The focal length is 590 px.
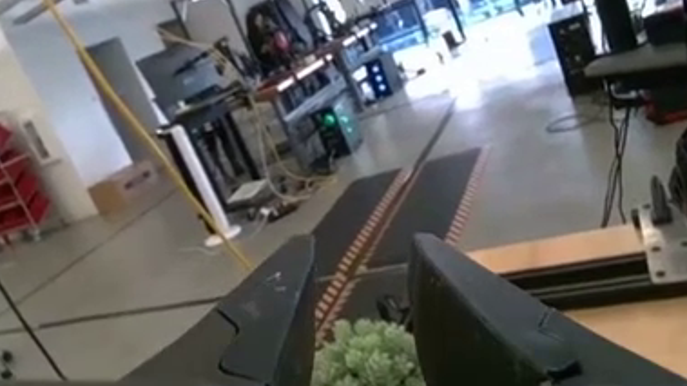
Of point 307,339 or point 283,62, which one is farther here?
point 283,62

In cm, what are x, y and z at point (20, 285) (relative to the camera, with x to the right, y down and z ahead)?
(-285.1, 81.7, 502.8)

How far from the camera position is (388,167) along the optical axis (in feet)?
13.789

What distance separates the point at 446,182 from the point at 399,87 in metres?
2.348

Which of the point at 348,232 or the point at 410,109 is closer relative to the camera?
the point at 348,232

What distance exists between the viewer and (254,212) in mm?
4379

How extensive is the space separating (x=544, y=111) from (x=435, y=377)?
4.178m

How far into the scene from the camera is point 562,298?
0.687 meters

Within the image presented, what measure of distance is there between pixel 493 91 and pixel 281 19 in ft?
6.420

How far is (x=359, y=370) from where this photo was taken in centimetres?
50.1

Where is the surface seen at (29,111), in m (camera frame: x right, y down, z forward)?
(-3.143, -0.816, 5.645)

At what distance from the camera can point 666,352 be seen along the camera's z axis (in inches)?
22.59

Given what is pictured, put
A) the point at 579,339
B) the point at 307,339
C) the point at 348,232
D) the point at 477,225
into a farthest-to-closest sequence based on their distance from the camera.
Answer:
the point at 348,232 → the point at 477,225 → the point at 307,339 → the point at 579,339

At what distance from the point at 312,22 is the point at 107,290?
2985 mm

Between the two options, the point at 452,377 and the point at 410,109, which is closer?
the point at 452,377

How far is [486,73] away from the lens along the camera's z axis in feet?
17.672

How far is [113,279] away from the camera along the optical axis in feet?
13.950

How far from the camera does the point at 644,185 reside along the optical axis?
8.660 feet

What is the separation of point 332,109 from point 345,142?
304 mm

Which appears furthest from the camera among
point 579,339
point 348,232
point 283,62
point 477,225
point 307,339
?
point 283,62

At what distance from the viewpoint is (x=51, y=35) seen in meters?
5.705

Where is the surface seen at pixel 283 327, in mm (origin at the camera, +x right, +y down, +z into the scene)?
(-7, 16, 72)

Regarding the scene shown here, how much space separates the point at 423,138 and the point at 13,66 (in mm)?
4099
